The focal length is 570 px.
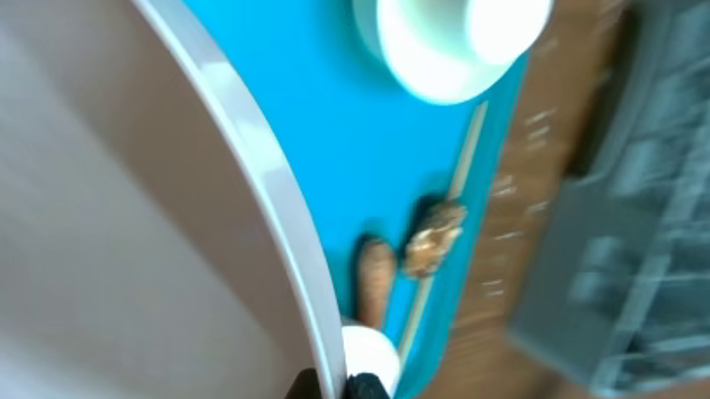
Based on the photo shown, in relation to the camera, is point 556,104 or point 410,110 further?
point 556,104

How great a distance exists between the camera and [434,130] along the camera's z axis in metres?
0.399

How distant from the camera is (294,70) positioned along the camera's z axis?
1.066ft

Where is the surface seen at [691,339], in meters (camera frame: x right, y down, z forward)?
(0.367, 0.152, 0.621)

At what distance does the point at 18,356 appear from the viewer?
0.399ft

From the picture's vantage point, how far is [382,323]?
0.416 m

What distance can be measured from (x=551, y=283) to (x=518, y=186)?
0.326ft

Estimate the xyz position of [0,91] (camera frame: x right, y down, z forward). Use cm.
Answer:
(-6.1, -1.9, 9.4)

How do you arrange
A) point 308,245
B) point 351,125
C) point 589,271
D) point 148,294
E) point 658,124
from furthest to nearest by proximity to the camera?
point 589,271
point 658,124
point 351,125
point 148,294
point 308,245

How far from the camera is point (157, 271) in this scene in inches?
3.89

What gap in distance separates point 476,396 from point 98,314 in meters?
0.509

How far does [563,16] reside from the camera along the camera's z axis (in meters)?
0.431

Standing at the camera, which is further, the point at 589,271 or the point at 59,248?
the point at 589,271

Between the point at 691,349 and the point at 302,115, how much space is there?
1.731 feet

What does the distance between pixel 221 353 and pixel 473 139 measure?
0.346m

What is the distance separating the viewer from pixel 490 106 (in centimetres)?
41.6

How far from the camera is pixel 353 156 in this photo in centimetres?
36.9

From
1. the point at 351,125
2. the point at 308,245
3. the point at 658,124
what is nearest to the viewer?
the point at 308,245

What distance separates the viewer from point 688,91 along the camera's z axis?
1.398 ft

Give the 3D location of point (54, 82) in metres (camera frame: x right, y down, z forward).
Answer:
(-0.049, -0.019, 0.090)

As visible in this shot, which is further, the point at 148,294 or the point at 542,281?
the point at 542,281

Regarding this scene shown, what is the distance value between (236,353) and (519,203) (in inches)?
16.47

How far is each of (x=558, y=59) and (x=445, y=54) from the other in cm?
17.9
